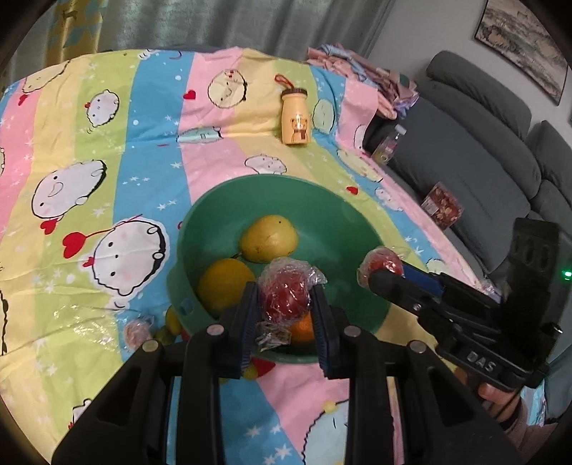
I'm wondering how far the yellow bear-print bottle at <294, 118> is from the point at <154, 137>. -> Just about 31.2 centimetres.
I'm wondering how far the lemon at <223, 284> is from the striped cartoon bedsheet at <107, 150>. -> Just about 39.6 centimetres.
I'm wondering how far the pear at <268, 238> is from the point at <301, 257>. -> Just about 6.8 centimetres.
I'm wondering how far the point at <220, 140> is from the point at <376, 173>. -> Just about 44.3 centimetres.
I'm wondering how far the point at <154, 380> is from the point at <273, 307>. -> Just about 6.8 centimetres.
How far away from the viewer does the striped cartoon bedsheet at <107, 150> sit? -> I'd say 30.8 centimetres.
